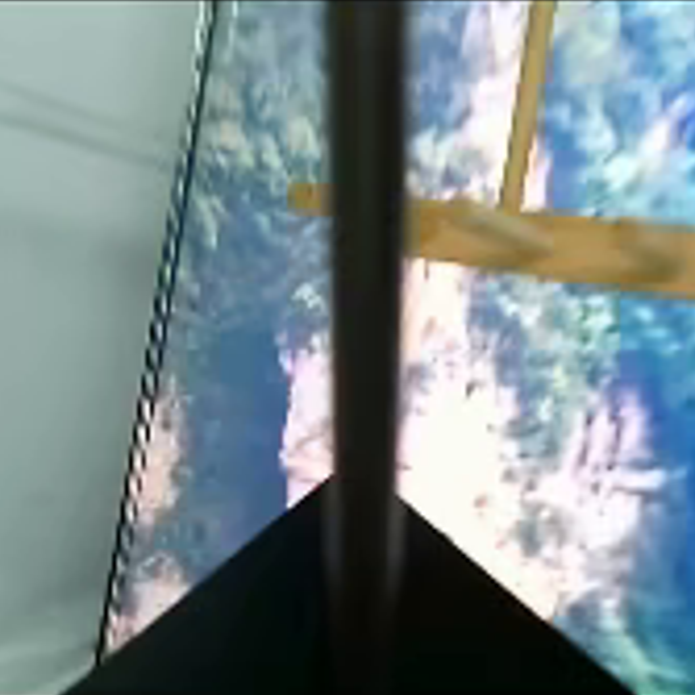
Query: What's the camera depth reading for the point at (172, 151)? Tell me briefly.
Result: That's 36.9cm.
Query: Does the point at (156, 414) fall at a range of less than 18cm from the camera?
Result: no
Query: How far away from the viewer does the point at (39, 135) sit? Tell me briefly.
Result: Depth: 31.8cm.
